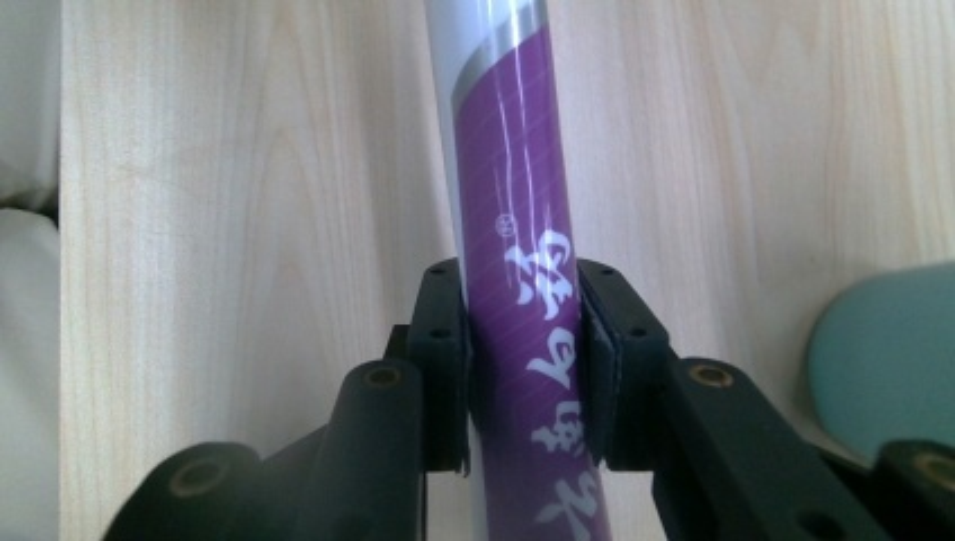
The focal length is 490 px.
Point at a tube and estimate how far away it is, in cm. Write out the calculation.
Pixel: (492, 61)
Opposite edges: (462, 276), (576, 262)
Span in the image = sqrt((576 - 462)**2 + (276 - 262)**2) = 115 px
True span ~ 2.0 cm
Distance from the camera = focal length * true span / span in the image = 490 * 2.0 / 115 = 8.5 cm
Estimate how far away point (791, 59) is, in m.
0.176
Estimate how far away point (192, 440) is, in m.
0.152
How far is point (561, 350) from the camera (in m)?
0.082
